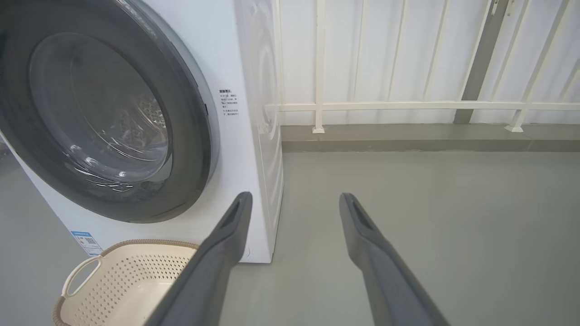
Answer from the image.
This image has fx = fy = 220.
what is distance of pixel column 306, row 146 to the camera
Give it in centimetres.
About 130 cm.
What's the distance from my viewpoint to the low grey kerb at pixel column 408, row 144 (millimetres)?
About 1234 mm.
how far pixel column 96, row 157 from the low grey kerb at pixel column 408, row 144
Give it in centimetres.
About 134 cm.
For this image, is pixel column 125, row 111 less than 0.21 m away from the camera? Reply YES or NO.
NO.
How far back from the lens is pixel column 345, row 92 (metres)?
About 1.33 m.
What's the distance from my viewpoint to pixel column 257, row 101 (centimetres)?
About 47 cm.
